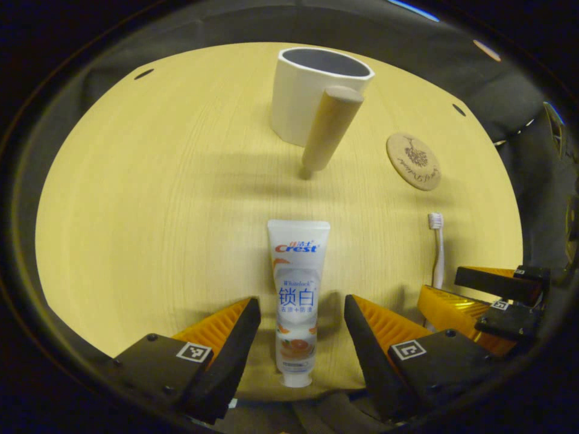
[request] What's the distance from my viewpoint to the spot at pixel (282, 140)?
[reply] Approximately 17.6 centimetres.
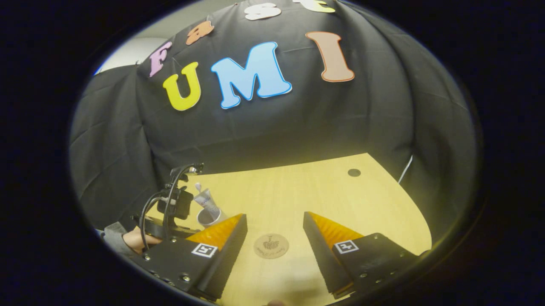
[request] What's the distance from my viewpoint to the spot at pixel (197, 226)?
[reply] Approximately 37.5 centimetres.
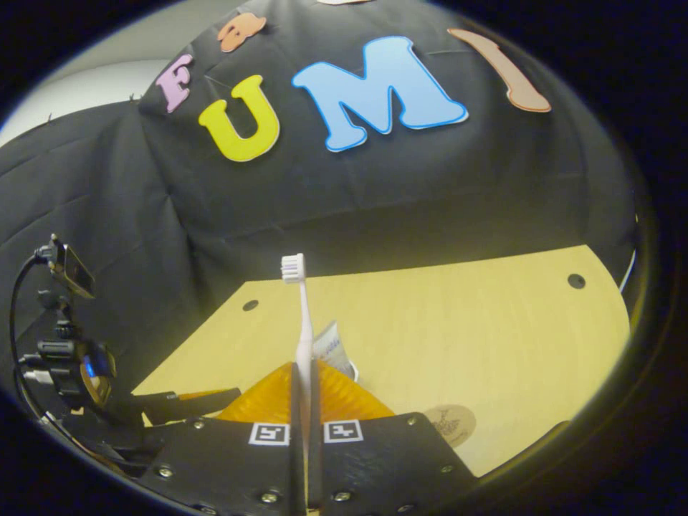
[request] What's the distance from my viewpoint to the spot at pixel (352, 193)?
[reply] Approximately 57.3 centimetres.
